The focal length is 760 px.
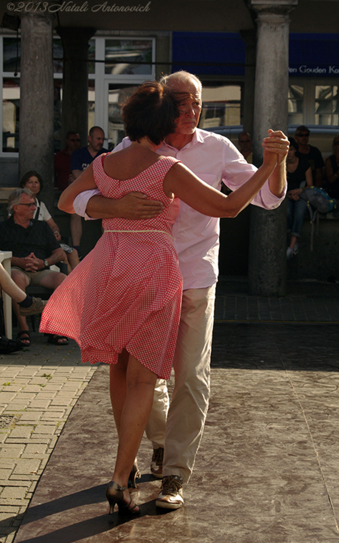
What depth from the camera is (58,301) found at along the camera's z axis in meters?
3.64

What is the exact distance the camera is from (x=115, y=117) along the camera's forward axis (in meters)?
22.1

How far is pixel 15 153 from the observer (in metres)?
21.4

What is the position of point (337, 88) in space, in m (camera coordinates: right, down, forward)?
(4.90, -5.34, 22.22)

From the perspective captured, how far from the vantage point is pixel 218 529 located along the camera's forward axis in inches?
129

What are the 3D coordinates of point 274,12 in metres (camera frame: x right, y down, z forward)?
(1.38, -3.40, 9.98)

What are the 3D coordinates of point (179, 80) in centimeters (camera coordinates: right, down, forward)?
(5, -87, 349)

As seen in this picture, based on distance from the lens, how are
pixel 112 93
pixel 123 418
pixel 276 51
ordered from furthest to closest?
pixel 112 93, pixel 276 51, pixel 123 418

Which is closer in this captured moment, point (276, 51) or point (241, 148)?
point (276, 51)

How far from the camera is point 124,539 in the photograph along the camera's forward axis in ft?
10.4

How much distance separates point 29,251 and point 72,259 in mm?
926

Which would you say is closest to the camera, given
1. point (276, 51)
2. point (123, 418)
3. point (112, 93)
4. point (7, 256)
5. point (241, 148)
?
point (123, 418)

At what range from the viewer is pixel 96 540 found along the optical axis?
10.3ft

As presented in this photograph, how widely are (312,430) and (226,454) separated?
2.36 feet

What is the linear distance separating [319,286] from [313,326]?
2.71 metres

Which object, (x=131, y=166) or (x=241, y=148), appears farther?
(x=241, y=148)

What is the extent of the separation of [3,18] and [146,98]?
8.47 meters

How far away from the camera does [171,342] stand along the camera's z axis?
3.46 meters

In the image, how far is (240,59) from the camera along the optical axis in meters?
21.7

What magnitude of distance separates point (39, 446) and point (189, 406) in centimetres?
114

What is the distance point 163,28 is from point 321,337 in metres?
9.22

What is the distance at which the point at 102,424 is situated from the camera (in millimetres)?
4699

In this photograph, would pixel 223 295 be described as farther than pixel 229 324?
Yes
